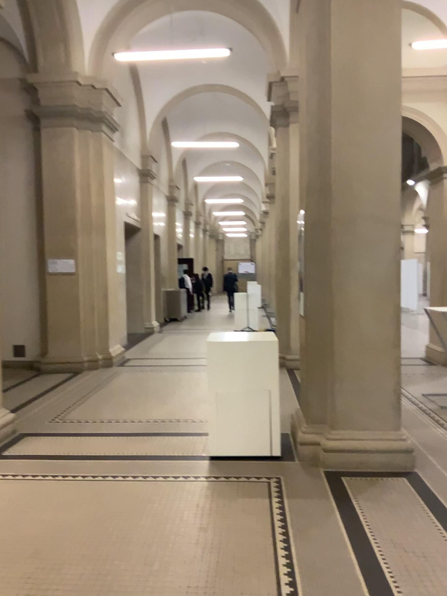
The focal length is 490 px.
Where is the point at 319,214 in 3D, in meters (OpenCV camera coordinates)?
(0.77, -0.62, 3.96)

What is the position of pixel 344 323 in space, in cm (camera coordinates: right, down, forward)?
(98, 26, 395)

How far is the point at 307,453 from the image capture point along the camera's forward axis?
402 centimetres

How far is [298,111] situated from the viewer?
4.14m

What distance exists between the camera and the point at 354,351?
3957 millimetres

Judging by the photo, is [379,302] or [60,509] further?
[379,302]

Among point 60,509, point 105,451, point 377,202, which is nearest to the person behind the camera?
point 60,509

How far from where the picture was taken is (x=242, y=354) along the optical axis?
407 cm

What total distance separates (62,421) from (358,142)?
148 inches

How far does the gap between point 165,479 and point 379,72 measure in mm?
3517

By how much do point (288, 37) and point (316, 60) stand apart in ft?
1.28

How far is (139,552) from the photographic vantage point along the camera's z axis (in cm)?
273

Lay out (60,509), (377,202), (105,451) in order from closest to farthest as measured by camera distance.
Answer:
1. (60,509)
2. (377,202)
3. (105,451)

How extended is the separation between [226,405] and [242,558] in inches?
61.2

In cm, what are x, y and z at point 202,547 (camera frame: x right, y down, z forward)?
(-11, 143, 276)

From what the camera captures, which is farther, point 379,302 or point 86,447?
point 86,447

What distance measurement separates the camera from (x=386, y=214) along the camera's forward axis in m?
3.92

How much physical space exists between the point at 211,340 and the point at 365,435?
4.80ft

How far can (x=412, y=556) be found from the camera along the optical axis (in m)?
2.66

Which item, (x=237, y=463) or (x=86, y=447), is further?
(x=86, y=447)

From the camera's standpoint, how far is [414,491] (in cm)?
342

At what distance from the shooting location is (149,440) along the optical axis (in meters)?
4.45

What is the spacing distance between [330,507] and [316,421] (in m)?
0.93
